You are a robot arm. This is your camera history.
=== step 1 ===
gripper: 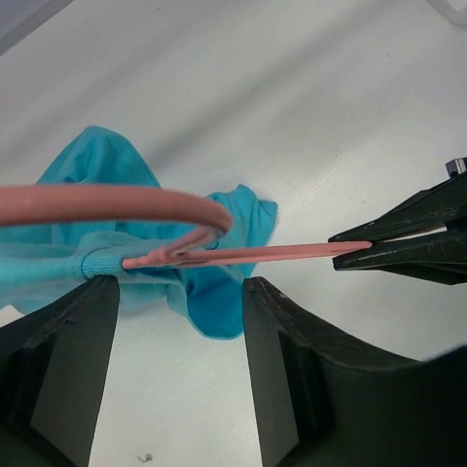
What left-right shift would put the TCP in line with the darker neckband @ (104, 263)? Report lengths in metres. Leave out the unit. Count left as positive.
0.030
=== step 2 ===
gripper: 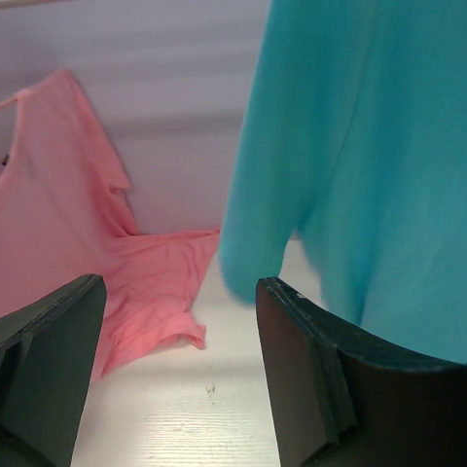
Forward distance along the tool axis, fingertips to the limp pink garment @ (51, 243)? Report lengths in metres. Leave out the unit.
0.209
